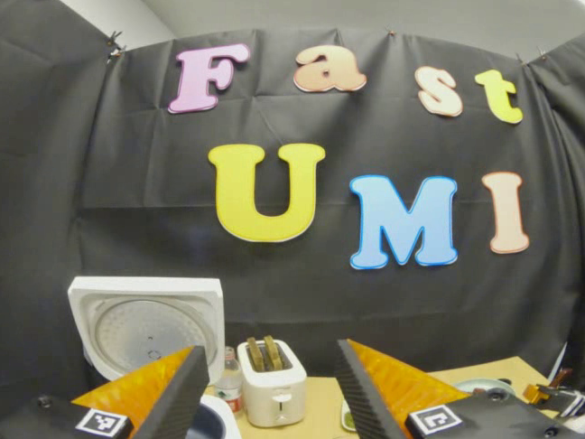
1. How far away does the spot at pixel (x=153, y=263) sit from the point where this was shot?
87.7 cm
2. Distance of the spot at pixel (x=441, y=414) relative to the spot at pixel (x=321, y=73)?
107.0 cm
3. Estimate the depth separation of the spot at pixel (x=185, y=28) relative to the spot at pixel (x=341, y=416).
162.1 cm
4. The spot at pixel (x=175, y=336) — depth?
42.6 cm
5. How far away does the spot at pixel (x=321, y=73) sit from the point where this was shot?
90.4 cm
